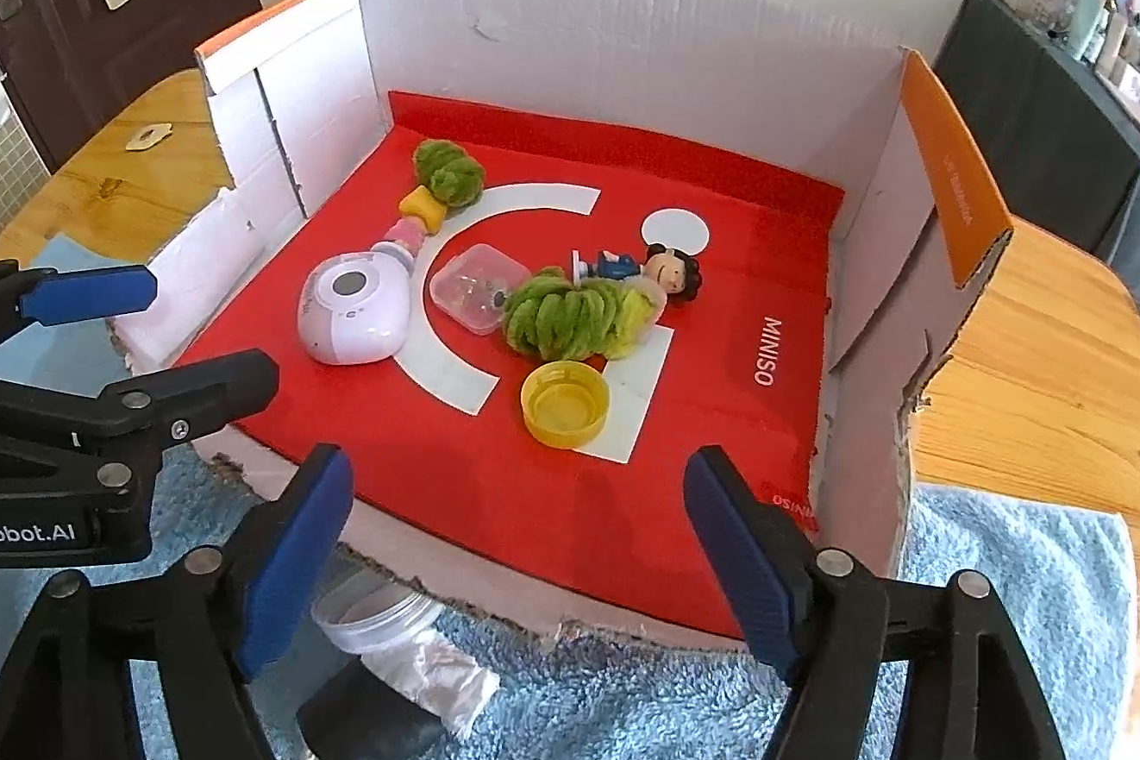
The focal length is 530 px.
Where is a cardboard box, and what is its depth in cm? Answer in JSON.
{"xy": [813, 94], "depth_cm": 19.1}
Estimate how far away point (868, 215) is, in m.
0.194
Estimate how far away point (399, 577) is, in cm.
10.7
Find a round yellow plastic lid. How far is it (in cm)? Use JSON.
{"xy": [564, 398], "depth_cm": 18.2}
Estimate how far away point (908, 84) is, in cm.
15.4
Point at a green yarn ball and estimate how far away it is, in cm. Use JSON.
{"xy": [444, 168], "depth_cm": 24.0}
